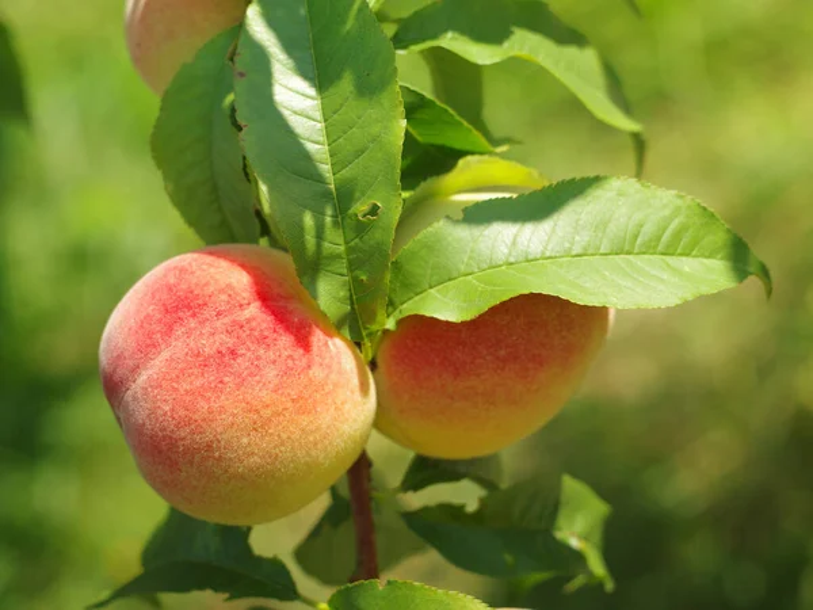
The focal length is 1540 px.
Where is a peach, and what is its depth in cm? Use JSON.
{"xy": [233, 385], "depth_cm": 35.0}
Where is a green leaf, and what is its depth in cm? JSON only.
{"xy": [571, 251], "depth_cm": 35.8}
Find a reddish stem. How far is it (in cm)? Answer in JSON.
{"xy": [363, 519], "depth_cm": 39.5}
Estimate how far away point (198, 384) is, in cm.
35.1
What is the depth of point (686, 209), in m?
0.361
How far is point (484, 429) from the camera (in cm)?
38.0
